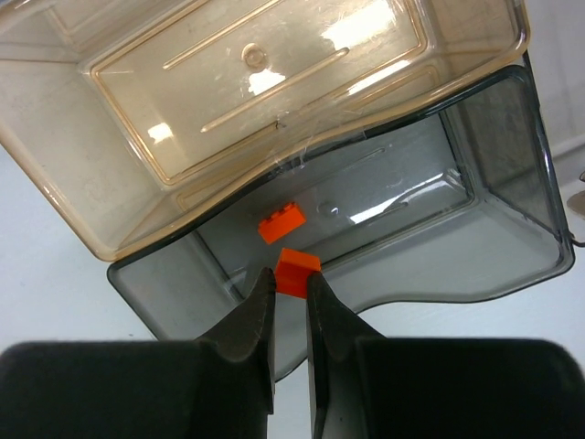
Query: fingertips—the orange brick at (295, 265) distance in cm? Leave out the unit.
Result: 1
